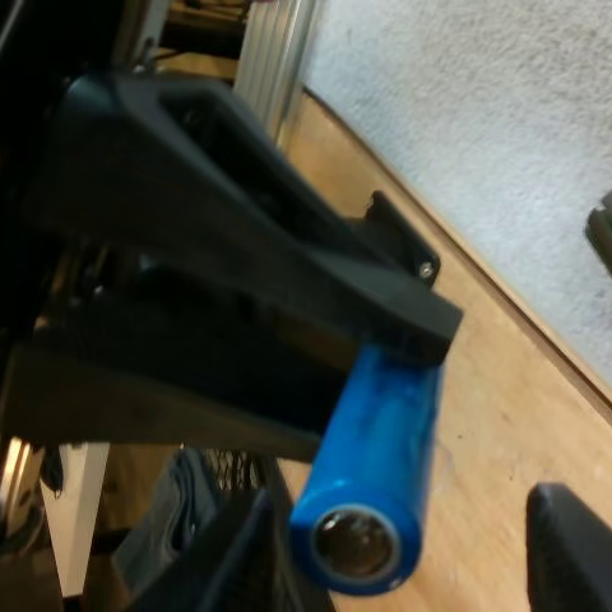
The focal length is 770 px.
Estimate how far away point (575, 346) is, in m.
0.335
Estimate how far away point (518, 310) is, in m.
0.366
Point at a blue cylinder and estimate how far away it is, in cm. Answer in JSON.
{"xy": [357, 517], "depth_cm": 10.2}
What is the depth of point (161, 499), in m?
0.741
